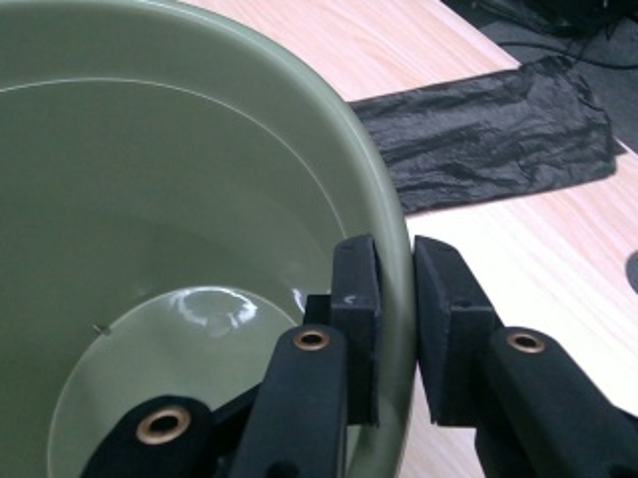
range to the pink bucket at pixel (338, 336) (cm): Pink bucket not visible.
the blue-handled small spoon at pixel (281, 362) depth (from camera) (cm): Not in view.
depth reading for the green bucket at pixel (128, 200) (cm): 20.4
